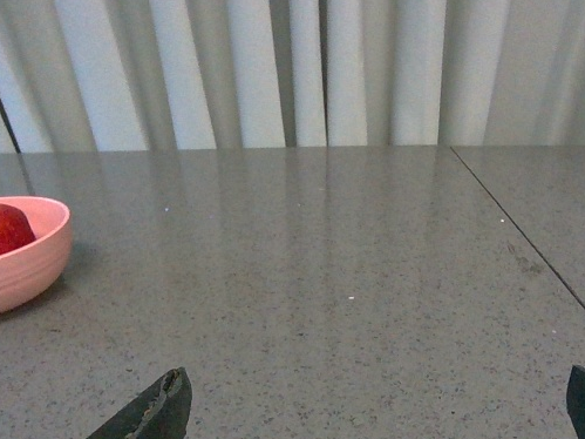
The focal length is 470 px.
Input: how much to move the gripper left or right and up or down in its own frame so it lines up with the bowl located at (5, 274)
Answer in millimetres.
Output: Move the gripper 224 mm left and 86 mm down.
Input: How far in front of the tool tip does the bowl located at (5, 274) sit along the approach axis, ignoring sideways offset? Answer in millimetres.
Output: Approximately 191 mm.
